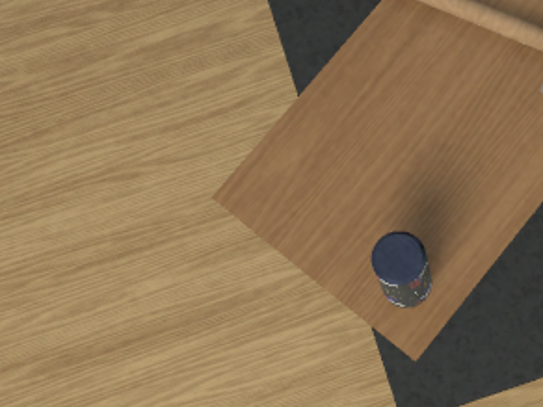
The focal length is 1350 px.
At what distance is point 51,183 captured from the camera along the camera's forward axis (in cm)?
233.8

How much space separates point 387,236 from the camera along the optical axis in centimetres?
129.1

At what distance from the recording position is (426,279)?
133.3 centimetres

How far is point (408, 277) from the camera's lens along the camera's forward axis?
4.193 feet

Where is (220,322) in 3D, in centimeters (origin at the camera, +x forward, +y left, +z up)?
(223.2, 8.2, -19.3)

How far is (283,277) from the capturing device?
2234 millimetres

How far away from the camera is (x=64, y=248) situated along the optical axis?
7.565ft

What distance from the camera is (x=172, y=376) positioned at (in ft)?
7.293

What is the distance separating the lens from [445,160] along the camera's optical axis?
143.9 centimetres

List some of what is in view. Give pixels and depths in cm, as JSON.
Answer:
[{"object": "can", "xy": [402, 268], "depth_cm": 128.1}, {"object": "hammer", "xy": [473, 12], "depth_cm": 145.0}]
